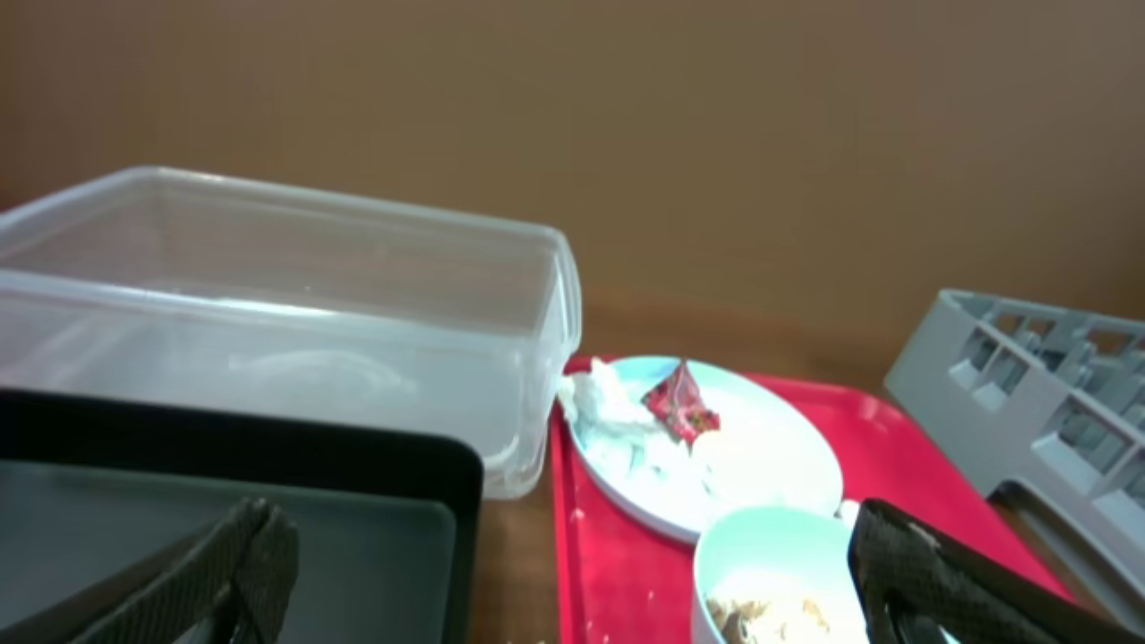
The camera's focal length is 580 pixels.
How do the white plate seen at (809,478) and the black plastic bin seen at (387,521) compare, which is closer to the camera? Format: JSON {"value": "black plastic bin"}
